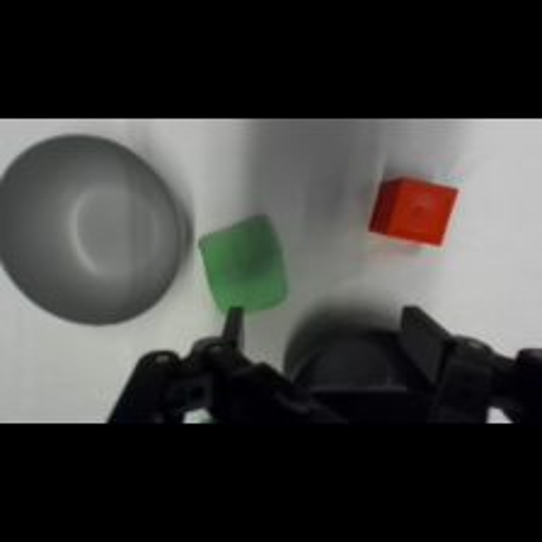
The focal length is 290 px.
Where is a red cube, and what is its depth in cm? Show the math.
Position in the image: (414, 209)
Edges: (405, 238), (419, 182)
Size in the image = √((419 − 405)² + (238 − 182)²) = 58 px
Physical size ≈ 5.3 cm
Distance = focal length × physical size / size in the image = 290 × 5.3 / 58 = 26.5 cm
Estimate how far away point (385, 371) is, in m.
0.361
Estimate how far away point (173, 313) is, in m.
0.345
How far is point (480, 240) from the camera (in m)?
0.336
